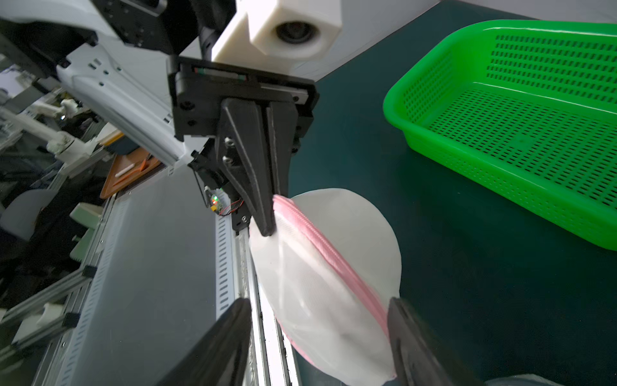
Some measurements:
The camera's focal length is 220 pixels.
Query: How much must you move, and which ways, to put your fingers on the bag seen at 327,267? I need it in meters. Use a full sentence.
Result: The displacement from the fingertips to the bag seen at 327,267 in the end-effector frame is 0.005 meters to the right, 0.008 meters up and 0.016 meters forward.
